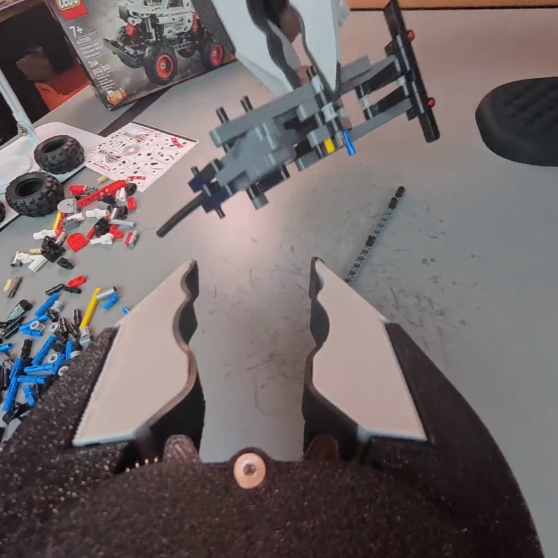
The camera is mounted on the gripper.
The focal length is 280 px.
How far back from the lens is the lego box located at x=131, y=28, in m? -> It's 0.380 m away.
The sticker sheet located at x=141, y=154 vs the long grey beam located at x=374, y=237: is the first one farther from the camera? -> yes
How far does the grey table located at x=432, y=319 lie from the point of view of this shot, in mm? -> Maybe 204 mm.
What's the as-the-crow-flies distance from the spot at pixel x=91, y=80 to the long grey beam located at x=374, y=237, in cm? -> Looks like 46.2 cm.
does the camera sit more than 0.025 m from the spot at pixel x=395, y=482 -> yes
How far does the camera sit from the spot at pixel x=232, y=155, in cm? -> 16.2 cm, roughly.
